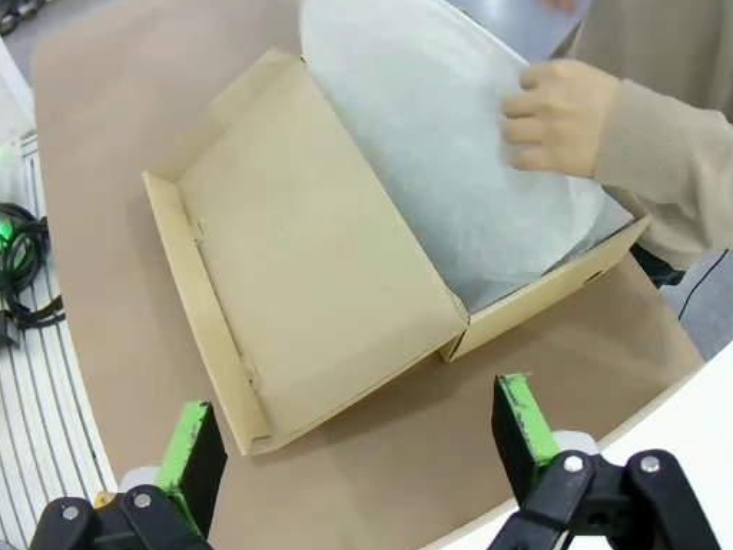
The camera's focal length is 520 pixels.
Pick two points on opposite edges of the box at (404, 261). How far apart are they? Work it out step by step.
True span ≈ 28.9 cm
Edge pixels: (317, 87), (453, 358)
Span in the image = sqrt((453 - 317)^2 + (358 - 87)^2) = 303 px
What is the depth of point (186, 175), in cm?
58.2
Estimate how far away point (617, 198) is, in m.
0.471
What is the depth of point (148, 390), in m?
0.466
